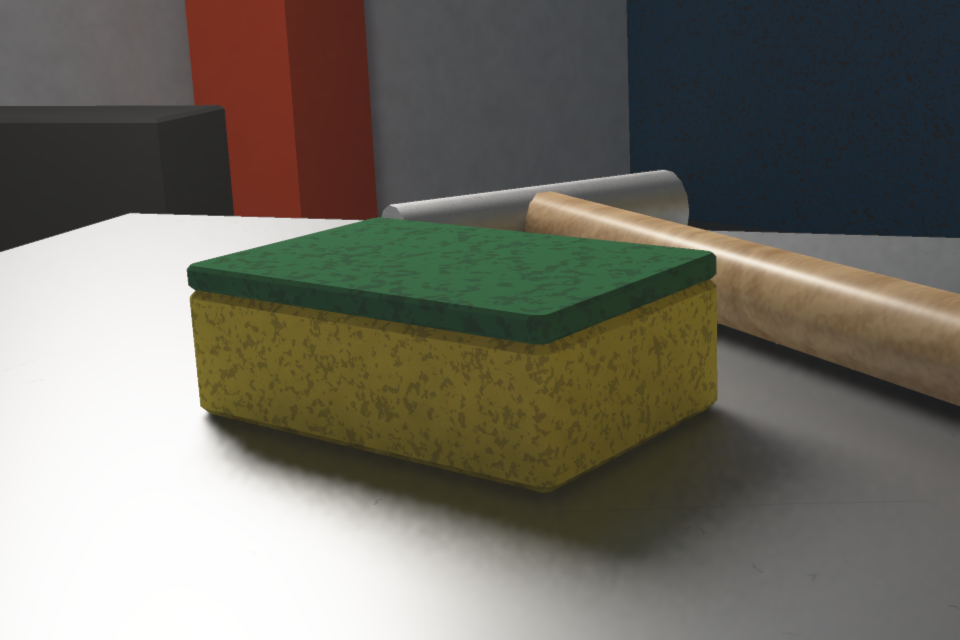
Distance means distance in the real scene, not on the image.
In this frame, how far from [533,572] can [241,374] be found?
4.44 inches

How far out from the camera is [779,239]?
0.53m

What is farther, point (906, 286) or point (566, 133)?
point (566, 133)

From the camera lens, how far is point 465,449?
30.2 centimetres

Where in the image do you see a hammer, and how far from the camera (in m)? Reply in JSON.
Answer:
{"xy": [748, 276], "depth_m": 0.384}

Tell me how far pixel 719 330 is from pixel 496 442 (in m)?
0.13

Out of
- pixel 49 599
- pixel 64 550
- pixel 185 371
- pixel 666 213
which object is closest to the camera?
pixel 49 599

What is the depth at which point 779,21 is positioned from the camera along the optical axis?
151.38 inches

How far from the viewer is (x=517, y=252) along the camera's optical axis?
1.126ft

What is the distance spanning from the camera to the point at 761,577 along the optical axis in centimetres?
25.0

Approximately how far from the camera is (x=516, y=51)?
3.90 meters

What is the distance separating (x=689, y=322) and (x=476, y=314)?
0.06 m

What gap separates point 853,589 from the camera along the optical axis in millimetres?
244

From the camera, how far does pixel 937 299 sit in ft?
1.09

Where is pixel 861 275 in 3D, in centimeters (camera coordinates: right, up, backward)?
(9.4, 1.1, -35.6)

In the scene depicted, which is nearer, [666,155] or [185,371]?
[185,371]

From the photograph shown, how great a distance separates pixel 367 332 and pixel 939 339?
0.13 metres

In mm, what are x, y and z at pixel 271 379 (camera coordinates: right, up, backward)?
(-49, -14, -336)
